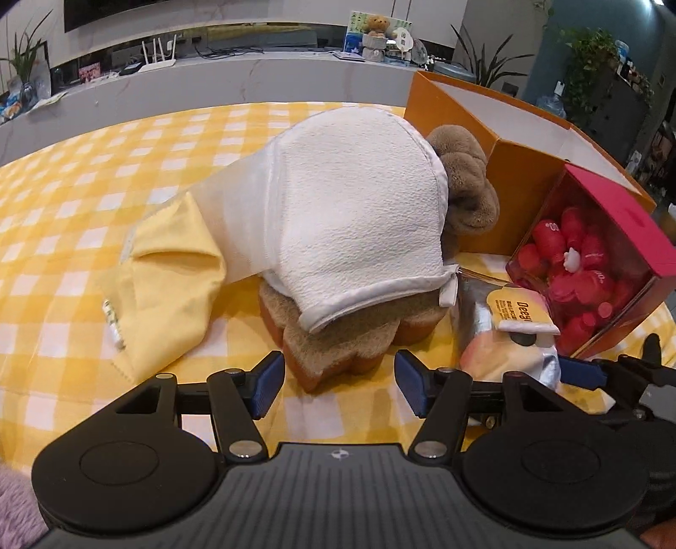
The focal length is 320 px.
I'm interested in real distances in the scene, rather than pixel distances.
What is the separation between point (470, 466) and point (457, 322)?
0.168m

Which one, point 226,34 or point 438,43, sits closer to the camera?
point 226,34

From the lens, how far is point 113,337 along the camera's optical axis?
0.552ft

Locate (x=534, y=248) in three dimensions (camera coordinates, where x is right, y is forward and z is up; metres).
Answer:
(0.167, 0.235, 0.031)

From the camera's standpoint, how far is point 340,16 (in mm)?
1289

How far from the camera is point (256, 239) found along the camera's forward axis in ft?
0.575

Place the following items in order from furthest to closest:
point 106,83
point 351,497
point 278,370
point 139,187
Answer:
point 106,83 → point 139,187 → point 278,370 → point 351,497

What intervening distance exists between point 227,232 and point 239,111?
0.349 meters

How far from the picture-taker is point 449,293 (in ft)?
0.589

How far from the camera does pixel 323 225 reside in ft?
0.541

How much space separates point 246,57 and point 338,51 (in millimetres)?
539

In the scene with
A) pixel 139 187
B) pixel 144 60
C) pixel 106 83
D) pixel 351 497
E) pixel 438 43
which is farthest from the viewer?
pixel 438 43

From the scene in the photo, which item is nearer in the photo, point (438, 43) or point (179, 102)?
point (179, 102)

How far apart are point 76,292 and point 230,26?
178.3 centimetres

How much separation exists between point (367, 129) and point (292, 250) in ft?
0.311

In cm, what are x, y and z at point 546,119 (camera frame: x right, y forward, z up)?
(31.0, 35.3, 25.0)

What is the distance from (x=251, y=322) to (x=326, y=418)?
0.076 m

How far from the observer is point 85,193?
0.853ft

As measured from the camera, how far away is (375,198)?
0.167 meters

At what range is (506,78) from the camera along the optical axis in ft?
5.780

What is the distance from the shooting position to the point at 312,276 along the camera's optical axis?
154 millimetres

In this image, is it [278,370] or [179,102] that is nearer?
[278,370]

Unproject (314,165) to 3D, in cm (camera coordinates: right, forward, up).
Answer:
(-1.7, 18.6, 7.4)
